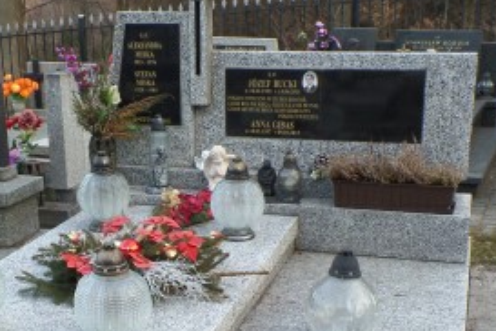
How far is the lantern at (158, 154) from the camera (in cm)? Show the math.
Edges: (157, 114), (159, 194)
Physical size ≈ 39.7 cm
Apparent size = √((159 - 157)² + (194 - 114)²) = 80 px
Focal length ≈ 770 px
Depth = focal length × physical size / apparent size = 770 × 39.7 / 80 = 382.1 cm
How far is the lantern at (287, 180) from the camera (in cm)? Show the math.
Edges: (291, 152), (287, 203)
Physical size ≈ 24.4 cm
Apparent size = √((291 - 287)² + (203 - 152)²) = 51 px
Depth = focal length × physical size / apparent size = 770 × 24.4 / 51 = 368.4 cm
